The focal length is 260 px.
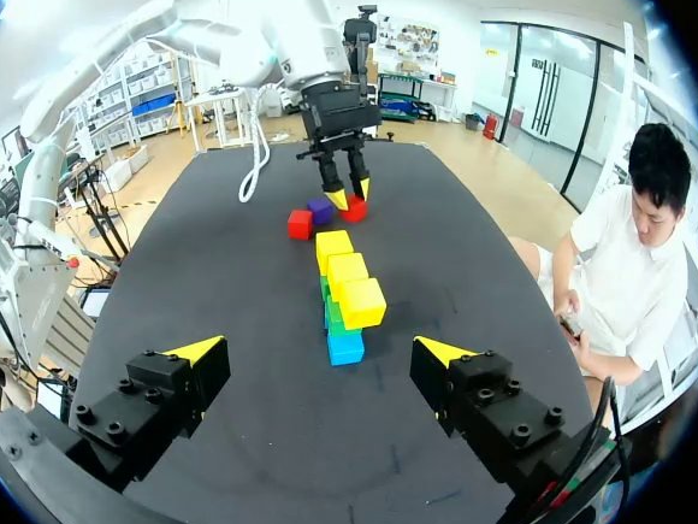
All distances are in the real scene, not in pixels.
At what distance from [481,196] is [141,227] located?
9.629 feet

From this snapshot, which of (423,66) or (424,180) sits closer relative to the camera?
(424,180)

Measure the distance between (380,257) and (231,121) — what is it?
3.83 metres

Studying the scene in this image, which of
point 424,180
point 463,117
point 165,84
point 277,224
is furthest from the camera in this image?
point 463,117

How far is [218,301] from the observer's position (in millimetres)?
282

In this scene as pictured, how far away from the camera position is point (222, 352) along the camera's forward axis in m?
0.09

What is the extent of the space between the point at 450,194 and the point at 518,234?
1716mm

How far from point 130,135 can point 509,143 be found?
247.70 inches

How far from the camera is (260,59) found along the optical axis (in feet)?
0.82

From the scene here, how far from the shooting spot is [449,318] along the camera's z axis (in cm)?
28.9

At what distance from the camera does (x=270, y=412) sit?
0.20 m

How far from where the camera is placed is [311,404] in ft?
0.70

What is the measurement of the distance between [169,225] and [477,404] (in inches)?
19.29

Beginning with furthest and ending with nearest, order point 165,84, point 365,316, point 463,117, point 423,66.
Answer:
1. point 463,117
2. point 423,66
3. point 165,84
4. point 365,316

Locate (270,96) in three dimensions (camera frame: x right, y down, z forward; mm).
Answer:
(-1140, -2470, 3096)

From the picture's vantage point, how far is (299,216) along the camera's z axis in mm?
360

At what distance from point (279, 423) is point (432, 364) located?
18.2cm

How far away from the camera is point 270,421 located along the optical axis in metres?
0.20

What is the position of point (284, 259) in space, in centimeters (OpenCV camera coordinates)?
(-8.7, -0.3, 33.9)

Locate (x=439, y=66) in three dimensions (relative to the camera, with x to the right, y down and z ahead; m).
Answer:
(1.689, -3.383, 3.292)

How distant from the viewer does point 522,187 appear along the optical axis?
2.38 metres

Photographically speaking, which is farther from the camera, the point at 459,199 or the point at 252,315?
the point at 459,199
